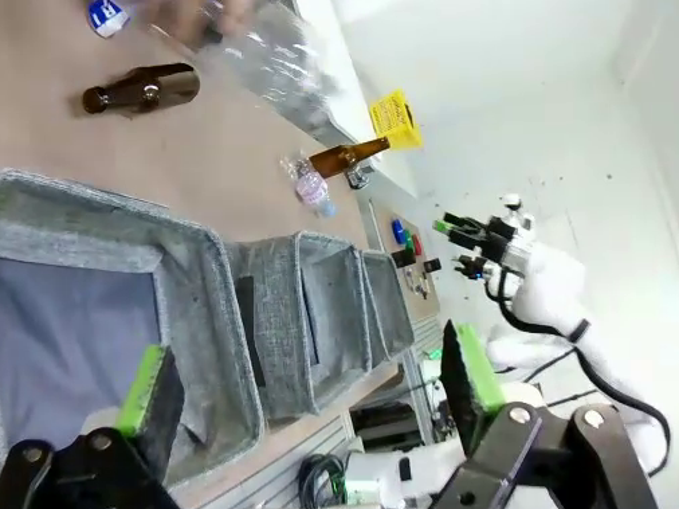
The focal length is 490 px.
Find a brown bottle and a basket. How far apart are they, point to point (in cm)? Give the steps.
Brown bottle: pixel (148, 89), depth ≈ 50.4 cm
Basket: pixel (392, 118), depth ≈ 241.8 cm
Offset in the image plane ≈ 77.9 cm
Depth offset = 241.8 - 50.4 = 191.4 cm
Total distance = sqrt(offset in the image plane^2 + depth offset^2) = sqrt(77.9^2 + 191.4^2) = 206.6 cm
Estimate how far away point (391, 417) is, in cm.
237.8
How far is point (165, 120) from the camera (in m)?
0.601
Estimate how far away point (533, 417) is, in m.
0.088
